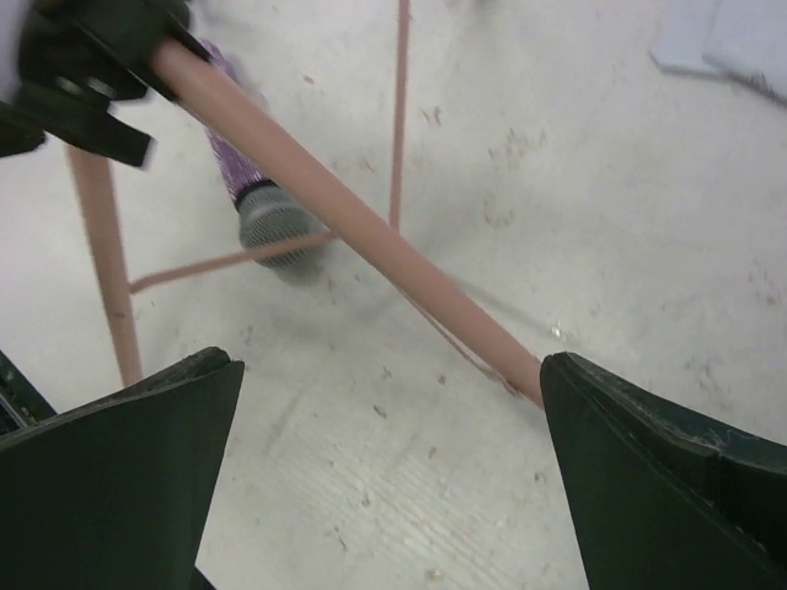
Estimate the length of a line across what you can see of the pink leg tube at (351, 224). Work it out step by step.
Actual size ≈ 1.3 cm
Edge pixels: (340, 238), (367, 206)
Size in pixels = √((367 - 340)² + (238 - 206)²) = 42 px
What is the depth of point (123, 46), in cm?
13.4
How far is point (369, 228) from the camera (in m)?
0.164
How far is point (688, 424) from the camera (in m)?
0.089
